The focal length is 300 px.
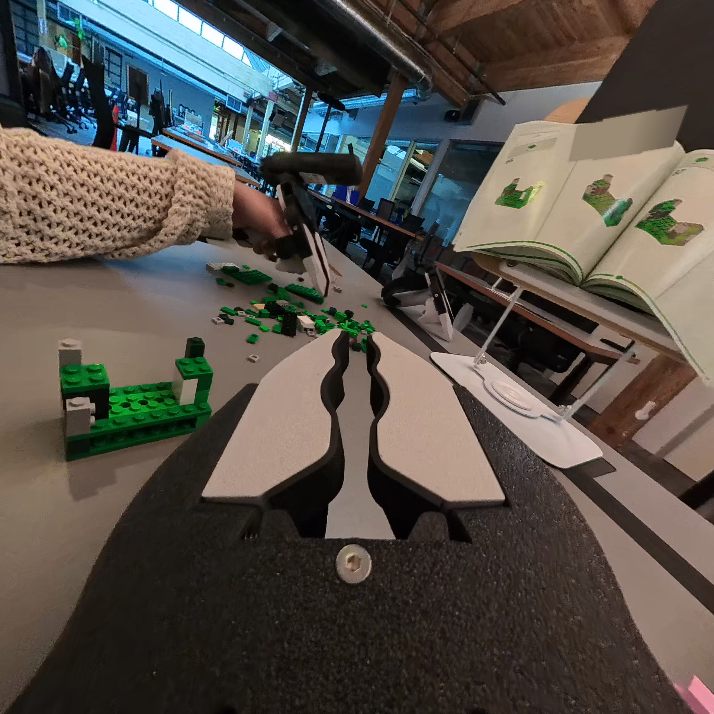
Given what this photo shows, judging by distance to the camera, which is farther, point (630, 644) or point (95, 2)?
point (95, 2)

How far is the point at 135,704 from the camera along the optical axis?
3.6 cm

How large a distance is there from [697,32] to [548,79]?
523.9 cm

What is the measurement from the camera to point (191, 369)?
0.557 feet

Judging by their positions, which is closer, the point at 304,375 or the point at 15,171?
the point at 304,375

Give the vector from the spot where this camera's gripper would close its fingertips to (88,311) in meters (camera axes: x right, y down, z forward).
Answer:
(-0.219, -0.028, 0.101)

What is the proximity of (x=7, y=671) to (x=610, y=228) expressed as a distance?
19.47 inches

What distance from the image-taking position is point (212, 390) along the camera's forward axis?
0.221m

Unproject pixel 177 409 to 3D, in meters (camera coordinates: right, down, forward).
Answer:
(-0.103, 0.030, 0.172)

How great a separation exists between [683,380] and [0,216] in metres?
2.661

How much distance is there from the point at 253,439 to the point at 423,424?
44mm

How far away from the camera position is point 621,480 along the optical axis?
361 mm

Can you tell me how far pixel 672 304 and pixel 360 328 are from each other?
1.097ft

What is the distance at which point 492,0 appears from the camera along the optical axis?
316.5cm

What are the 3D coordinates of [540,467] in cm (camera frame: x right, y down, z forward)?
(4.3, 2.6, 7.0)

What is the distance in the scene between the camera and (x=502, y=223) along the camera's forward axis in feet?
1.172

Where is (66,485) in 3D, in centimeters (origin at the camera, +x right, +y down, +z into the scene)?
(-13.2, 5.8, 13.5)

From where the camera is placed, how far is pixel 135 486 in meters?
0.146

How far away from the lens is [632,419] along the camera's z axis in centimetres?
189.9

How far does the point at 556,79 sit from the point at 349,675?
575.6cm

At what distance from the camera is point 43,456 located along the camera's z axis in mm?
142

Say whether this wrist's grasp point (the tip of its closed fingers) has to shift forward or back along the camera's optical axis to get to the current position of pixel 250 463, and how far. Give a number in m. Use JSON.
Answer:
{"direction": "back", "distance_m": 0.073}

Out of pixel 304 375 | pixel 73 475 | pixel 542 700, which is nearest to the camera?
pixel 542 700

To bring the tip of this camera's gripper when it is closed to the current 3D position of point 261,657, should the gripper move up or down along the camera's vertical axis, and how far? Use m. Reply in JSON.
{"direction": "down", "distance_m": 0.050}

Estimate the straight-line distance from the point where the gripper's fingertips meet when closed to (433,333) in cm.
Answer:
46.9

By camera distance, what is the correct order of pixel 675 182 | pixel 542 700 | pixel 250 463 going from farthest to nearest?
pixel 675 182, pixel 250 463, pixel 542 700
